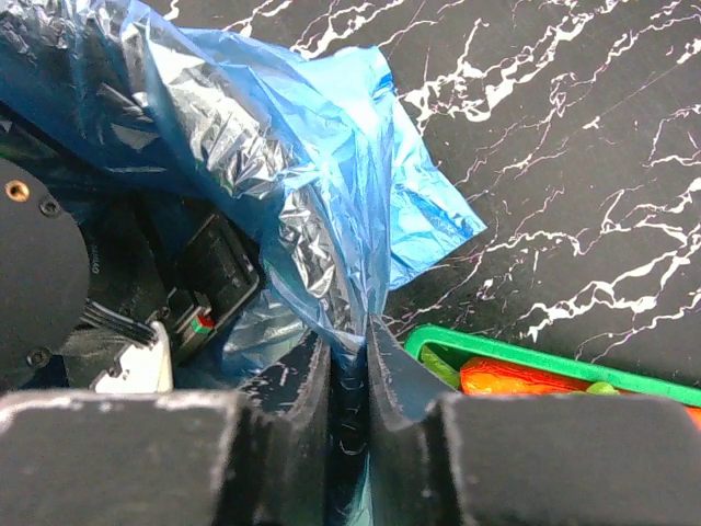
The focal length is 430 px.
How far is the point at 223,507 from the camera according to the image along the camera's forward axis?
0.036 m

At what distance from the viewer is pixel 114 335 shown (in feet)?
0.570

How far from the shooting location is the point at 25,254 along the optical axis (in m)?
0.094

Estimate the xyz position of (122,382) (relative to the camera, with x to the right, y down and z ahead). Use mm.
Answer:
(-98, 48, 179)

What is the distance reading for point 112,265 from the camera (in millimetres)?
181

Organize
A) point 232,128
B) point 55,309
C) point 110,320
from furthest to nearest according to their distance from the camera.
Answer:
point 110,320 > point 232,128 > point 55,309

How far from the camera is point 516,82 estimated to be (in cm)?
37.3

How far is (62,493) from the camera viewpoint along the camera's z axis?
0.030 meters

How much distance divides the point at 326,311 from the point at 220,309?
8.6cm

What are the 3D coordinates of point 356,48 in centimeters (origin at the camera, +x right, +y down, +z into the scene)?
(0.1, -19.6, 38.2)

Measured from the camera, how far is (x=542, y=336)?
1.212 ft

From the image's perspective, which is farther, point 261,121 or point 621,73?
point 621,73

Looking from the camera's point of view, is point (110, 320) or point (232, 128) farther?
point (110, 320)

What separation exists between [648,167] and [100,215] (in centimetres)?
41.1

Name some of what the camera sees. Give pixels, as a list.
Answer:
- blue bag (297, 144)

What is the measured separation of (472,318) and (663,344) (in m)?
0.162

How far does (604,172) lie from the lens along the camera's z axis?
367 millimetres

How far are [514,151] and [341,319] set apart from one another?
31.7 centimetres
